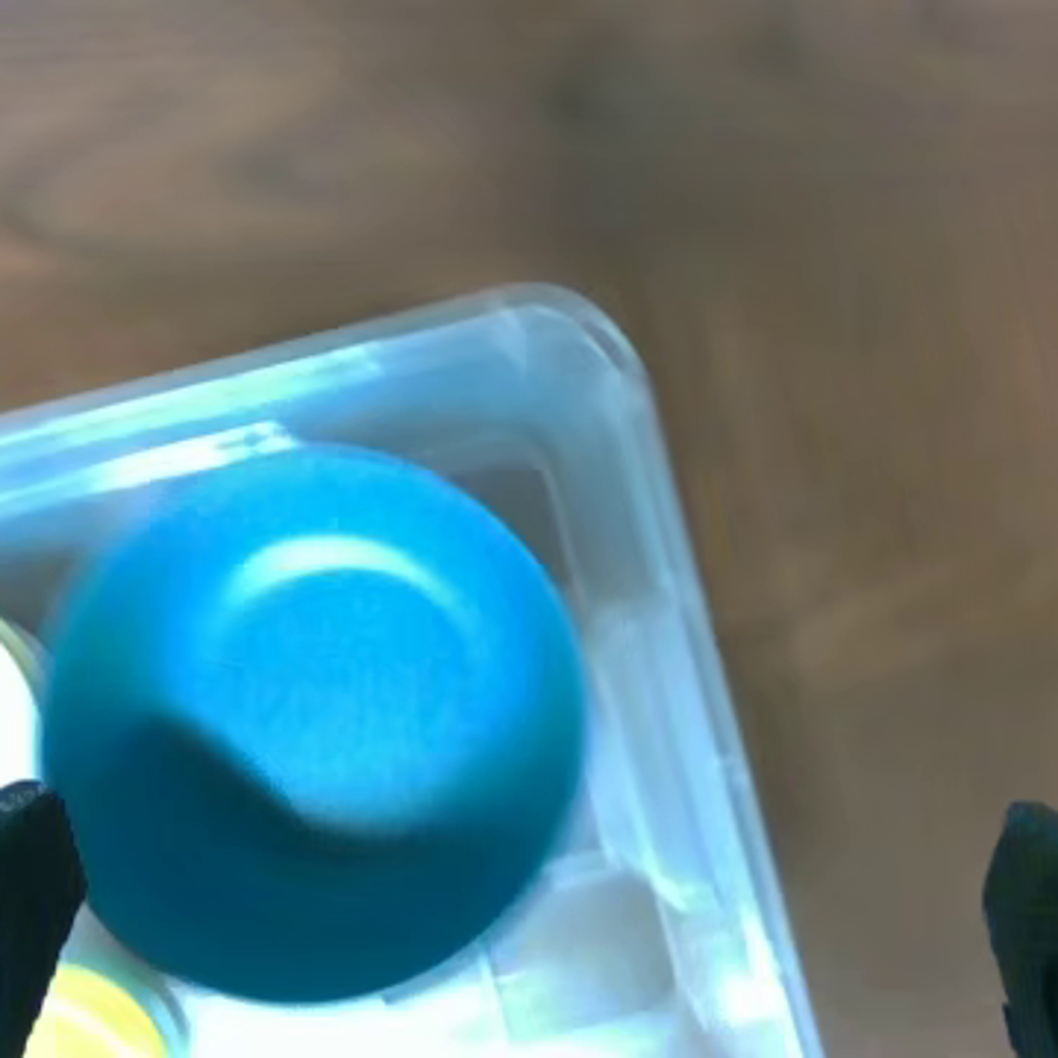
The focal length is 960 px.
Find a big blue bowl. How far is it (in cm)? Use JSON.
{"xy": [312, 695], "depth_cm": 33.3}
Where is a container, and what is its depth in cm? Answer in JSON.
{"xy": [489, 386], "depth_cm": 31.1}
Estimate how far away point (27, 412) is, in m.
0.397
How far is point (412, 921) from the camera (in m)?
0.308
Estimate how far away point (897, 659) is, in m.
0.398
